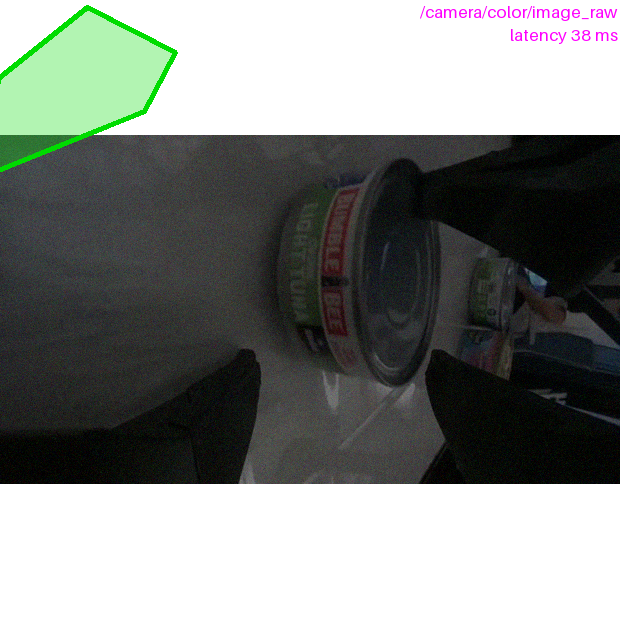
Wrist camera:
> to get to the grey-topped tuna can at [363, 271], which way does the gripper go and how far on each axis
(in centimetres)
right 0.5, up 3.5 and back 0.3
